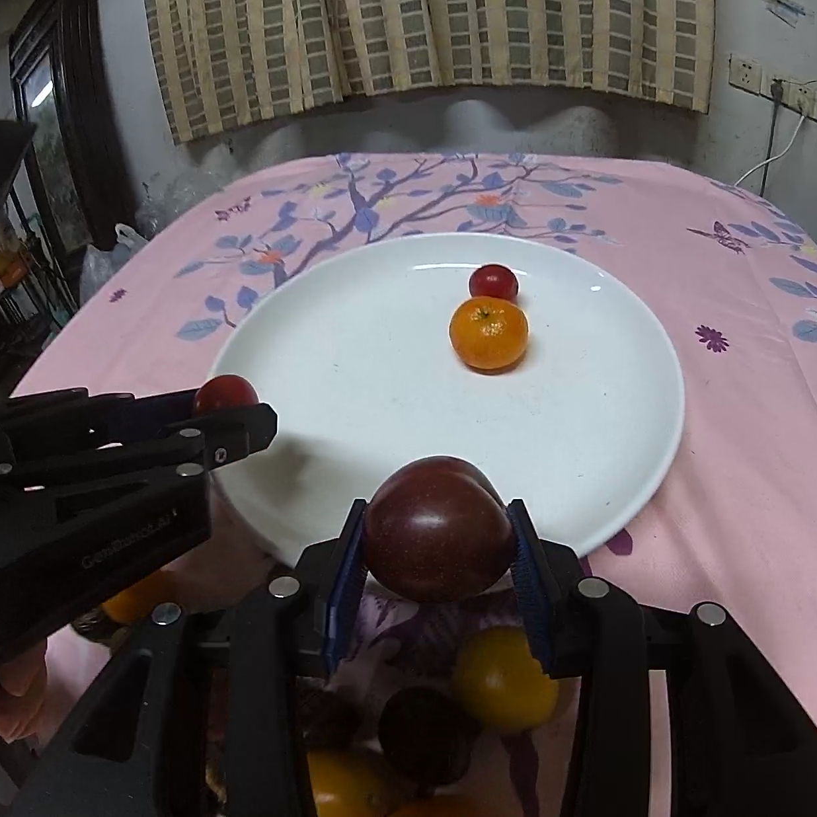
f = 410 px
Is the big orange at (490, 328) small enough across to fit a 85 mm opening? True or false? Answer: True.
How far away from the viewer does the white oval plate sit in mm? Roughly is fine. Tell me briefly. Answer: About 233 mm from the camera.
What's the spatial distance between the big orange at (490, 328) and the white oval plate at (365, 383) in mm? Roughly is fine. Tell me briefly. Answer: It comes to 78 mm.
